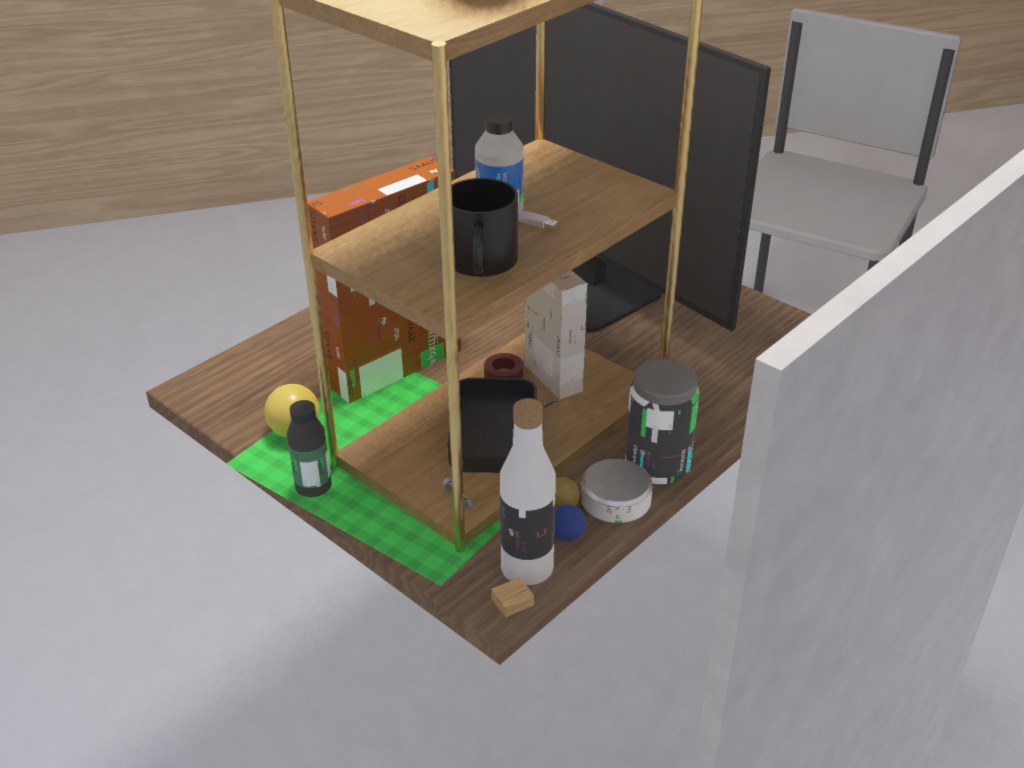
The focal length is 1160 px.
Operator: In this image, is the ball @ (569, 522) over 2 m away from the camera?
A: Yes B: No
Robot: B
Operator: Okay, the monitor @ (636, 132) versus the USB stick @ (536, 220): which one's closer to the camera?
A: the USB stick B: the monitor
Robot: A
Operator: How far away does the box @ (557, 334) sit from the point where this was shot?
A: 0.5 m B: 0.9 m C: 0.3 m D: 1.5 m
Robot: D
Operator: Please give distance of the monitor @ (636, 132) from the box @ (557, 334). In m, please. Round it.
Robot: 0.3 m
Operator: Distance of pixel (31, 742) from the lens?
A: 2.2 m B: 3.3 m
Robot: A
Operator: How far off is the USB stick @ (536, 220) from the ball @ (569, 522)? In m, please. Round it.
Robot: 0.3 m
Operator: How far away does pixel (829, 55) sit from the point where this was shot?
A: 3.0 m B: 0.6 m C: 1.4 m
Robot: A
Operator: Where along the depth axis is pixel (647, 170), counting from the camera?
A: 1.6 m B: 3.3 m
Robot: A
